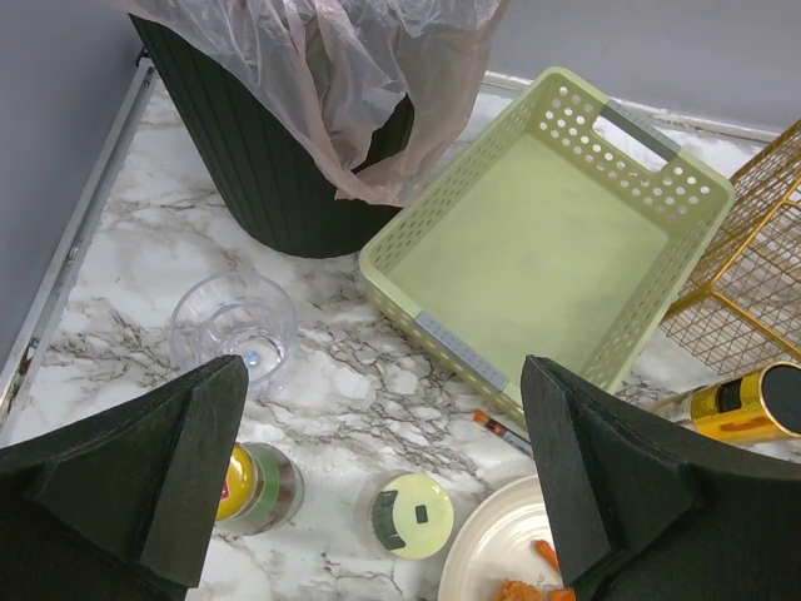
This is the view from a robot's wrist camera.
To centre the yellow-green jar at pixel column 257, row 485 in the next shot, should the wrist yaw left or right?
left
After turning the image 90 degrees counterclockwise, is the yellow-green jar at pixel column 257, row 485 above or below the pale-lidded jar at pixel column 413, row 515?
below
